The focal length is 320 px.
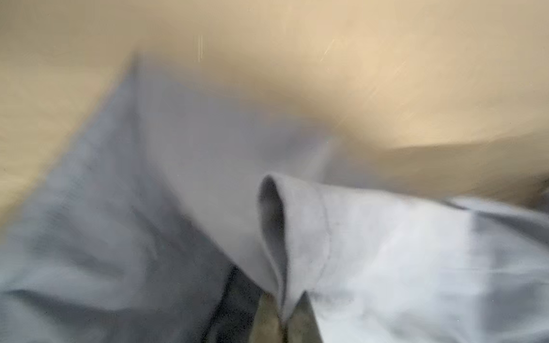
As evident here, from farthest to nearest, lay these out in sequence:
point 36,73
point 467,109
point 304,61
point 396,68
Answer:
point 467,109, point 396,68, point 304,61, point 36,73

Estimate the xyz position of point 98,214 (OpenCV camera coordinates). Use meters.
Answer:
(-0.118, 0.025, 0.224)

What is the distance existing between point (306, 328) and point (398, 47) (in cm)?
31.4

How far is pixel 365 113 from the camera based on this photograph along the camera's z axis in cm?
30.8

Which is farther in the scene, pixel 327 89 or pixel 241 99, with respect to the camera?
pixel 327 89

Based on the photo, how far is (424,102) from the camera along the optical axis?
33.6 centimetres

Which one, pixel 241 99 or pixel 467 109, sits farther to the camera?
pixel 467 109

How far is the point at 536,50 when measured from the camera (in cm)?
40.9

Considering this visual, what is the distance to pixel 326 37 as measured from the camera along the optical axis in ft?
0.957

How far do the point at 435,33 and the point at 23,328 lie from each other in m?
0.424

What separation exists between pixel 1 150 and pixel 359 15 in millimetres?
306

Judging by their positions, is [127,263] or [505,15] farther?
[505,15]

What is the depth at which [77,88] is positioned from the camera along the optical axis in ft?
0.724

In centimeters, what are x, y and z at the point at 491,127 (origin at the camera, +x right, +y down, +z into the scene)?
(25.6, -5.0, 37.5)

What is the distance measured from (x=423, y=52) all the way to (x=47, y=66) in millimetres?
343

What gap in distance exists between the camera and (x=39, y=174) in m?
0.215

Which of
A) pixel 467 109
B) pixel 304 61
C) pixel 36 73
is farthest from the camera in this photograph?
pixel 467 109

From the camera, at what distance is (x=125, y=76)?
0.757 feet

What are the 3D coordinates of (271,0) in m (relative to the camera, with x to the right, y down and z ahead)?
(-0.002, -0.143, 0.272)

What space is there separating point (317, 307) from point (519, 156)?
34.0 cm

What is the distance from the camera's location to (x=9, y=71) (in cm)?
20.7

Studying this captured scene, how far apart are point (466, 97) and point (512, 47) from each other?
11.2cm

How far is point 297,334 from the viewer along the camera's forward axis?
79 millimetres
